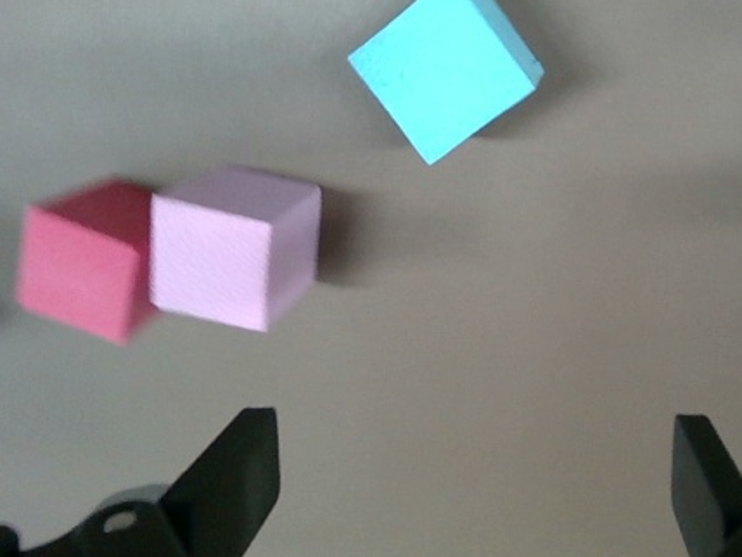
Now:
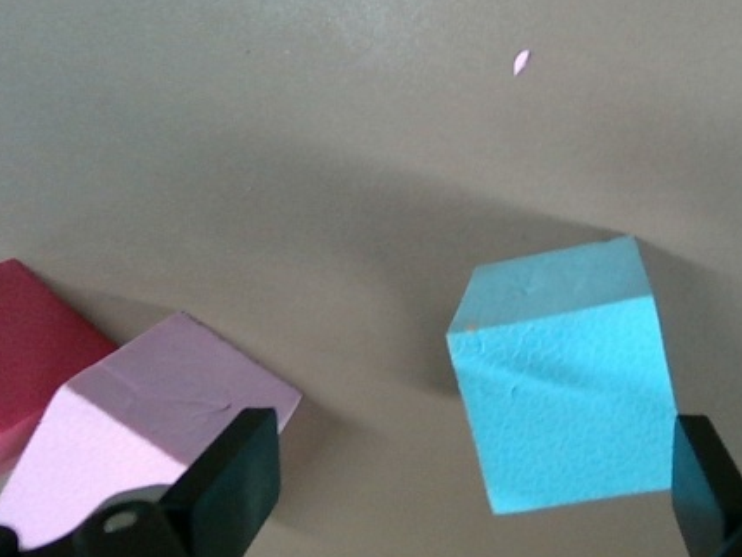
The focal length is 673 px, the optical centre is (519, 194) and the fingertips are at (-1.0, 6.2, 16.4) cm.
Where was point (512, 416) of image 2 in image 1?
[405, 90]
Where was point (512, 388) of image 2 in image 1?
[399, 74]
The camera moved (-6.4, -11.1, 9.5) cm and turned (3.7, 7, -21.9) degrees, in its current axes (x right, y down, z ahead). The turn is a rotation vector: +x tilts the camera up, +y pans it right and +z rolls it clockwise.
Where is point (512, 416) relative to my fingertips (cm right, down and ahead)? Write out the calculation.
Same point in image 1: (405, 90)
Lens distortion: small
Corrected for the turn = (405, 90) rotated by (-3.7, -7, 21.9) degrees = (362, 80)
Parallax in y = 80 − 416 = -336 px
Pixels from centre = 80 − 194 = -114 px
Depth = (focal length × move down − pixels from centre × move ahead) ÷ parallax = (673 × (-11.1) − (-114) × 9.5) ÷ (-336) = (-7470.3 − (-1083)) ÷ (-336) = -6387.3 ÷ (-336) = 19.0 cm
Right of the camera = (x − centre x) × depth ÷ focal length = (512 − 519) × 19.0 ÷ 673 = -0.2 cm
Down from the camera = (y − centre y) × depth ÷ focal length = (416 − 194) × 19.0 ÷ 673 = 6.3 cm
From the fingertips = (right, down, depth) − fingertips = (-0.2, 6.3, 19.0) − (-1.0, 6.2, 16.4) = (0.8, 0.1, 2.6) cm
Between the fingers? no
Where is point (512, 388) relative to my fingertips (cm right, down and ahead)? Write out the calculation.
Same point in image 1: (399, 74)
Lens distortion: small
Corrected for the turn = (399, 74) rotated by (-3.7, -7, 21.9) degrees = (362, 63)
Parallax in y = 63 − 388 = -325 px
Pixels from centre = 63 − 194 = -131 px
Depth = (focal length × move down − pixels from centre × move ahead) ÷ parallax = (673 × (-11.1) − (-131) × 9.5) ÷ (-325) = (-7470.3 − (-1244.5)) ÷ (-325) = -6225.8 ÷ (-325) = 19.2 cm
Right of the camera = (x − centre x) × depth ÷ focal length = (512 − 519) × 19.2 ÷ 673 = -0.2 cm
Down from the camera = (y − centre y) × depth ÷ focal length = (388 − 194) × 19.2 ÷ 673 = 5.5 cm
From the fingertips = (right, down, depth) − fingertips = (-0.2, 5.5, 19.2) − (-1.0, 6.2, 16.4) = (0.8, -0.7, 2.8) cm
Between the fingers? no
